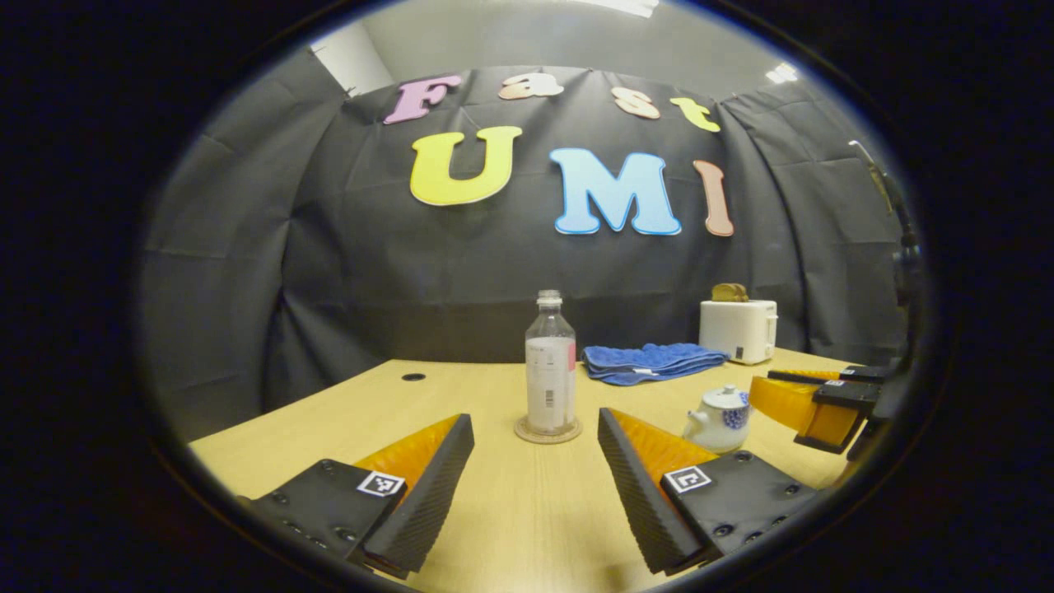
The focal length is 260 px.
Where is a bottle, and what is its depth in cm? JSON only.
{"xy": [550, 334], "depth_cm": 30.8}
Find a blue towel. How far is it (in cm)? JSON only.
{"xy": [656, 363], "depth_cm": 53.1}
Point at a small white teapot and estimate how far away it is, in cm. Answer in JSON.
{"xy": [715, 429], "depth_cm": 19.6}
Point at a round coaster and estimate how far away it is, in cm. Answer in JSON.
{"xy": [547, 439], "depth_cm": 29.9}
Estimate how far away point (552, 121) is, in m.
0.661
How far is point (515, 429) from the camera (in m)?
0.329
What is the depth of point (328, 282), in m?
0.643
